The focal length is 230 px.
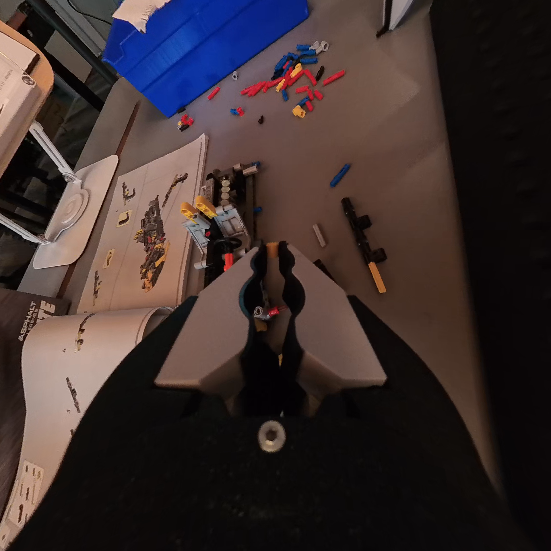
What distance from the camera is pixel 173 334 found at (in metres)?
0.078

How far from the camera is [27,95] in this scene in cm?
30.3

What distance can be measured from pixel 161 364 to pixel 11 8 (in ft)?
17.339

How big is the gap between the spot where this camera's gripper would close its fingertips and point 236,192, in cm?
12.5

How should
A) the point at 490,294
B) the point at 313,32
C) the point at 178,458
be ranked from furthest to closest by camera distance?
the point at 313,32 → the point at 490,294 → the point at 178,458

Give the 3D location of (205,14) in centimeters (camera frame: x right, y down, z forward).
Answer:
(-9.0, -33.5, 29.6)

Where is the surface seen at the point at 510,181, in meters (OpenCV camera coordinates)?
(0.141, -0.056, 0.139)

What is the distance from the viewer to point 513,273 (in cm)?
12.5

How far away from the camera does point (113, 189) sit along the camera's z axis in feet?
1.328

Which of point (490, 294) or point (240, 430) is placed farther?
point (490, 294)

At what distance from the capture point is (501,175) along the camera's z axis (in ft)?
0.467

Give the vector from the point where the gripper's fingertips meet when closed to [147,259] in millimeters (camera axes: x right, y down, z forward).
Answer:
(-160, -5, 136)

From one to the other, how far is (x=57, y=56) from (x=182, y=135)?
15.274ft

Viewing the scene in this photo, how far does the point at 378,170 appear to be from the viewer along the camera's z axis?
0.200 metres

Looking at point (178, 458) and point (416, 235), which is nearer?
point (178, 458)

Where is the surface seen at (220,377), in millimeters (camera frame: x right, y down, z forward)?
(-16, 29, 66)

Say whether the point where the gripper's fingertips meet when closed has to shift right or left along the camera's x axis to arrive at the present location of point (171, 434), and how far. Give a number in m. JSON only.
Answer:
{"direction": "left", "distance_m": 0.022}

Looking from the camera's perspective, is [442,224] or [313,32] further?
[313,32]

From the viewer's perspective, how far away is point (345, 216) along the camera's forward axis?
7.87 inches

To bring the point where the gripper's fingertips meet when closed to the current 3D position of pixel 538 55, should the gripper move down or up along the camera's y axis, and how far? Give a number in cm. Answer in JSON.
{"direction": "up", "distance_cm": 13.3}

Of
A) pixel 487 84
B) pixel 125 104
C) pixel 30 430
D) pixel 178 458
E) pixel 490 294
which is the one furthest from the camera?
pixel 125 104

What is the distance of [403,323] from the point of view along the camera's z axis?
6.12 inches

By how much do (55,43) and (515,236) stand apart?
5165mm

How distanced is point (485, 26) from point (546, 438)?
28.2 cm

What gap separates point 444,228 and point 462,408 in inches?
4.48

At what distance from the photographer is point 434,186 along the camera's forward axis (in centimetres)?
17.6

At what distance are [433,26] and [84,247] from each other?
1.700ft
